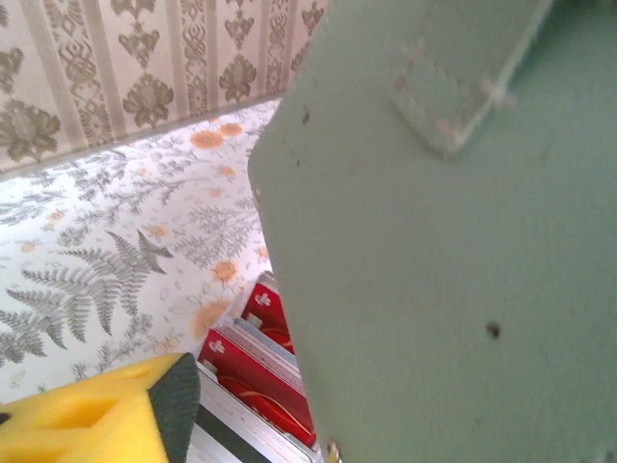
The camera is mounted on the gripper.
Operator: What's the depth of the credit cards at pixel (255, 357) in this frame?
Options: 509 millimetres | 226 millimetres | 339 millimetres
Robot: 226 millimetres
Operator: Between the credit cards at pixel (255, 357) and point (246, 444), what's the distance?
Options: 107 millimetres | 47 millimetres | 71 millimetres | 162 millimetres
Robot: 47 millimetres
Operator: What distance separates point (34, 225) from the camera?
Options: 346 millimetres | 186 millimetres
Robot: 346 millimetres
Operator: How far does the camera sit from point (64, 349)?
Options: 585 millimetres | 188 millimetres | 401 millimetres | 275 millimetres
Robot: 275 millimetres
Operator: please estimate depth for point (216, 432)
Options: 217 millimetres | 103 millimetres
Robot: 217 millimetres
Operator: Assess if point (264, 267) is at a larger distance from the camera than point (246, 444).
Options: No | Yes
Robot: Yes
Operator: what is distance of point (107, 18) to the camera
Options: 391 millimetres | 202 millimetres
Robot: 391 millimetres
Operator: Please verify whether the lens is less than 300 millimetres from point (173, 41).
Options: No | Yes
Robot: No
